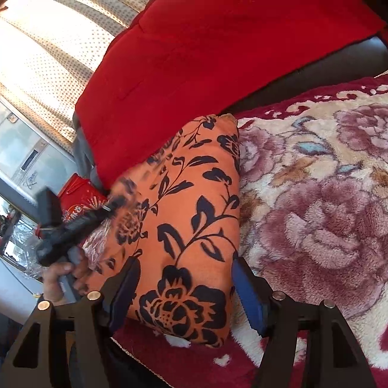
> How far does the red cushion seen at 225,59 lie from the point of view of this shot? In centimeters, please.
35.7 centimeters
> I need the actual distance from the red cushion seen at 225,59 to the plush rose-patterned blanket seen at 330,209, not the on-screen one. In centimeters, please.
40.7 centimeters
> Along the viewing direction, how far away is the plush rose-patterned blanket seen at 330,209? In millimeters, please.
135 millimeters
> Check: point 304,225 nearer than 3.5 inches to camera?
Nope
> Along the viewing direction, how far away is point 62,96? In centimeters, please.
83.6 centimeters
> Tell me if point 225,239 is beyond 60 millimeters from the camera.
Yep
